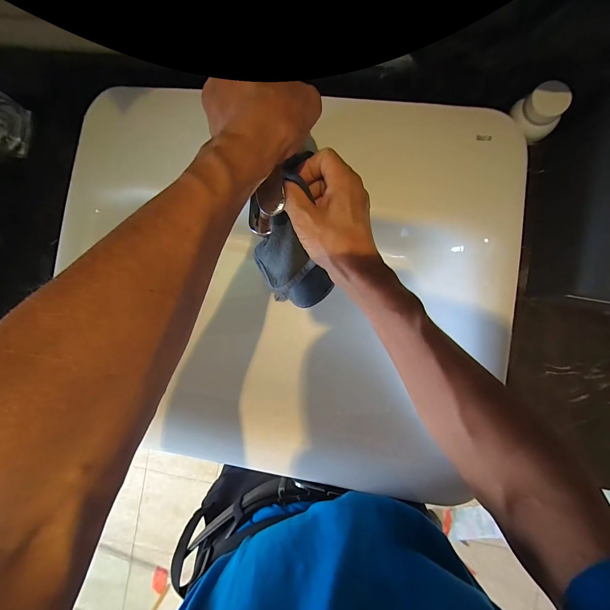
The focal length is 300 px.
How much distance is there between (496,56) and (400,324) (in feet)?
0.864

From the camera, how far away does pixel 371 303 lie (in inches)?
9.55

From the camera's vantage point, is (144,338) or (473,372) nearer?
(144,338)

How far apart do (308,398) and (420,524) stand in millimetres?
166

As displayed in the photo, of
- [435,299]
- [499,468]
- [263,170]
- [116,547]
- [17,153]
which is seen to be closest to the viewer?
[263,170]

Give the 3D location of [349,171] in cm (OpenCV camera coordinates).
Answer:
(3.6, -11.0, 24.1)

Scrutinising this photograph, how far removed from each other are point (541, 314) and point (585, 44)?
0.290m

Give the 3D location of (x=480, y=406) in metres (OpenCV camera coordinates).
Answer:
(0.133, 0.077, 0.227)

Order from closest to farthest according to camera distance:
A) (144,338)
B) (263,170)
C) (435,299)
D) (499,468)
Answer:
(144,338), (263,170), (499,468), (435,299)

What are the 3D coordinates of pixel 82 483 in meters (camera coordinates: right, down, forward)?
(-0.079, 0.064, 0.106)

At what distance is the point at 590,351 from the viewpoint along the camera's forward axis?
0.394 meters

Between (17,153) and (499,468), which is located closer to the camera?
(499,468)

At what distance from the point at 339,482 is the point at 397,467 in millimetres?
67

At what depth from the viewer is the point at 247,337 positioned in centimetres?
46.7

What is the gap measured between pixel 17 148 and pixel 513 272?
28.93 inches

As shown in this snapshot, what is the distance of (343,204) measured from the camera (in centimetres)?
23.3

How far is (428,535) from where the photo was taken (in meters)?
0.279

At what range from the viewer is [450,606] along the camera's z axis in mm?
196

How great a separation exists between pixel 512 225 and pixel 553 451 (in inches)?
8.98

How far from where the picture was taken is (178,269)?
14.4cm

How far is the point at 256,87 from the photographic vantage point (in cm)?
18.8

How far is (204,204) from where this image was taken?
15.8cm

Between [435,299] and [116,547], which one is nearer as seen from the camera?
[435,299]
